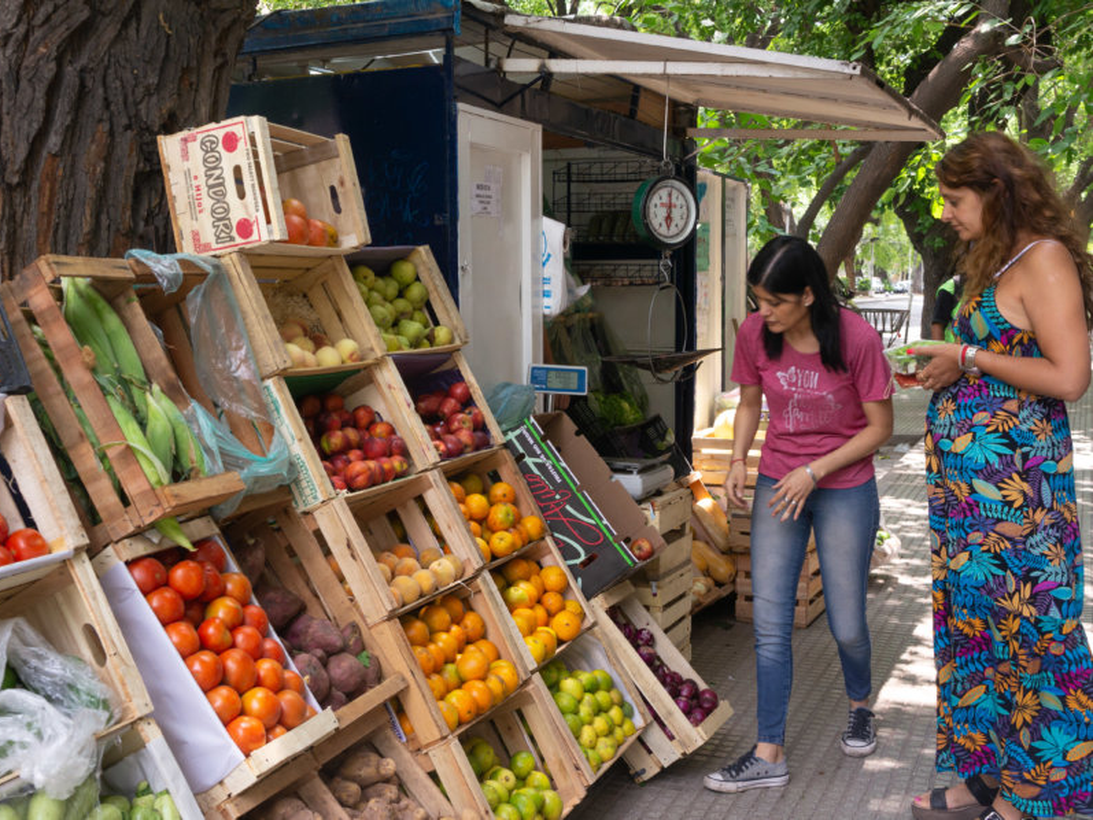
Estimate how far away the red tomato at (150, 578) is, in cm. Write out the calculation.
Opposite edges: (140, 558), (157, 589)
Actual size ≈ 8.9 cm
Apparent size = √((157 - 140)² + (589 - 558)²) = 35 px
Focal length ≈ 1090 px
Depth = focal length × actual size / apparent size = 1090 × 8.9 / 35 = 277.2 cm
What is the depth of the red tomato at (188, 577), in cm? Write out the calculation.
Opposite edges: (187, 559), (187, 600)
Actual size ≈ 10.5 cm
Apparent size = 600 - 559 = 41 px
Depth = focal length × actual size / apparent size = 1090 × 10.5 / 41 = 279.1 cm
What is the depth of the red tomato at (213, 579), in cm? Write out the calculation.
Opposite edges: (207, 561), (209, 603)
Actual size ≈ 11.1 cm
Apparent size = √((209 - 207)² + (603 - 561)²) = 42 px
Depth = focal length × actual size / apparent size = 1090 × 11.1 / 42 = 288.1 cm
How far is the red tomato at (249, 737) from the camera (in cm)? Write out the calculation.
Opposite edges: (237, 716), (259, 748)
Actual size ≈ 9.3 cm
Apparent size = √((259 - 237)² + (748 - 716)²) = 39 px
Depth = focal length × actual size / apparent size = 1090 × 9.3 / 39 = 259.9 cm
